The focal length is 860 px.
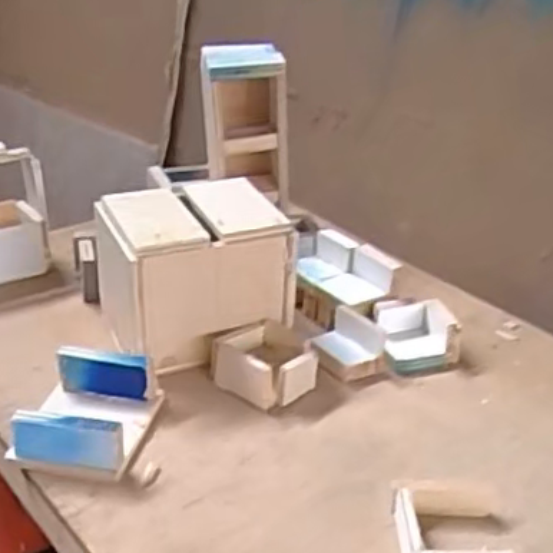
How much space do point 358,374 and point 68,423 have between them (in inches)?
10.77

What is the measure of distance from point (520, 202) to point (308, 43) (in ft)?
1.606

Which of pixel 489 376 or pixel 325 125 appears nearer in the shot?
pixel 489 376

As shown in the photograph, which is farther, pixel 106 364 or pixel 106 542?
pixel 106 364

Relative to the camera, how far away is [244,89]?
0.952 metres

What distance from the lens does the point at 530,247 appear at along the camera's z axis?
1110 mm

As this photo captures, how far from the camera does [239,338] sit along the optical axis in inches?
31.47

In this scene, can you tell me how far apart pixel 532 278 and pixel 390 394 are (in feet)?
1.336

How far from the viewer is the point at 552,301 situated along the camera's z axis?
3.545 feet

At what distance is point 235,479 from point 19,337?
1.030ft

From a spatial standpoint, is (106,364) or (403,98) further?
(403,98)

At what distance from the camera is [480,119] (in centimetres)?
112.4

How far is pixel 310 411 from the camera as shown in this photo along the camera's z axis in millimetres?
765

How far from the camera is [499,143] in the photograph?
3.657 feet

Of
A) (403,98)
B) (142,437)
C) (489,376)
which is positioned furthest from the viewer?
(403,98)

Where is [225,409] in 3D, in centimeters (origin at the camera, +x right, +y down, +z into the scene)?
(-4.6, 11.9, 76.5)

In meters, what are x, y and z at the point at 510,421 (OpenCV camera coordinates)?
(0.206, 0.128, 0.750)

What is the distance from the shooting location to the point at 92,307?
0.906m

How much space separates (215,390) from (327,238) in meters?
0.222

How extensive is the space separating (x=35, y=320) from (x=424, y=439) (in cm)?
42.9

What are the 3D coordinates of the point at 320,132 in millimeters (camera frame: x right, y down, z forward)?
(68, -223, 1334)

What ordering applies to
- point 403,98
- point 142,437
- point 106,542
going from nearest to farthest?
point 106,542
point 142,437
point 403,98

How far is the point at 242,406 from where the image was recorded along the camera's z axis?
0.767 m
